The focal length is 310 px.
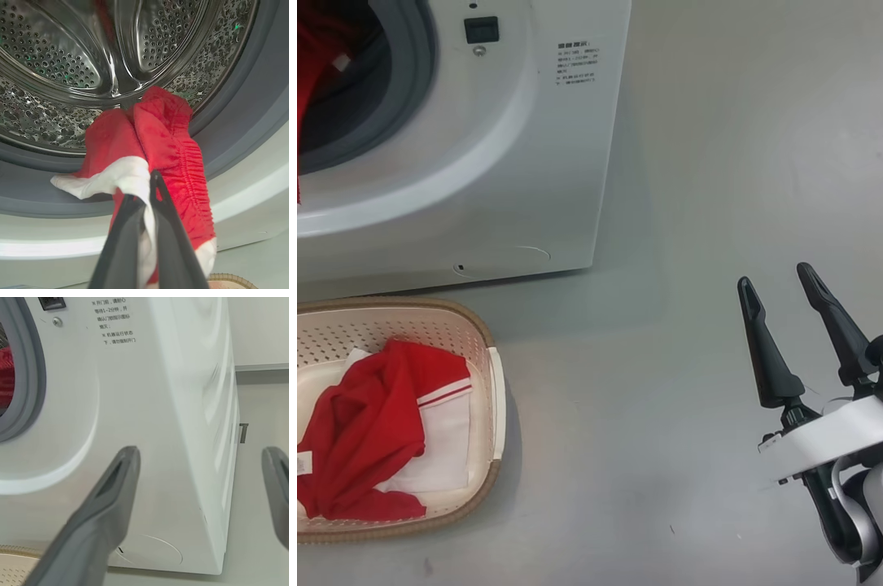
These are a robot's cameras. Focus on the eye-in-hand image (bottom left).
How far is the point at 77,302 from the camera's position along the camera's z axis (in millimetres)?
256

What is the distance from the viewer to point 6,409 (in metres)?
0.40

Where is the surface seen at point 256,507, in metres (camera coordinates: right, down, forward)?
(0.215, 0.128, 0.584)

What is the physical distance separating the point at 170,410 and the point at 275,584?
0.36 metres

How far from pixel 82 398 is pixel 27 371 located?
59 mm

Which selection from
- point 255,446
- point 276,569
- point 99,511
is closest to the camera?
point 99,511

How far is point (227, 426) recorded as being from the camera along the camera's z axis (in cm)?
56.8

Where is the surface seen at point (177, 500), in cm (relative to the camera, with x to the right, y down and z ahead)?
(3.8, 7.2, 37.6)

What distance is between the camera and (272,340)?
79.0cm

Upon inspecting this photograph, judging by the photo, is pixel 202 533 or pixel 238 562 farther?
pixel 238 562

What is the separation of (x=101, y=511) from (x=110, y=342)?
209 millimetres

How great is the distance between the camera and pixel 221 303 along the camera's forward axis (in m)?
0.57

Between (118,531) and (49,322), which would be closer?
(118,531)

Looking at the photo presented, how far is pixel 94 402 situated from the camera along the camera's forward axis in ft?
1.04

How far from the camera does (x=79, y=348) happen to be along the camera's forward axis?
29.2 cm

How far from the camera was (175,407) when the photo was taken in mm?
290

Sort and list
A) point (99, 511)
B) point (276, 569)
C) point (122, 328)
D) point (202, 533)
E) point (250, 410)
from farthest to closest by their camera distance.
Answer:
point (250, 410)
point (276, 569)
point (202, 533)
point (122, 328)
point (99, 511)

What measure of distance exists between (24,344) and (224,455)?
1.140 feet

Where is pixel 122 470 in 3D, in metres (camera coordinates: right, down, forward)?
(-0.007, 0.009, 0.097)

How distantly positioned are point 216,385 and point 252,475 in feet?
0.87

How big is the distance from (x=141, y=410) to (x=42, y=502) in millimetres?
233

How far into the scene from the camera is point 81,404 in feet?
1.10

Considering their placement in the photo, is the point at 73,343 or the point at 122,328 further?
the point at 73,343
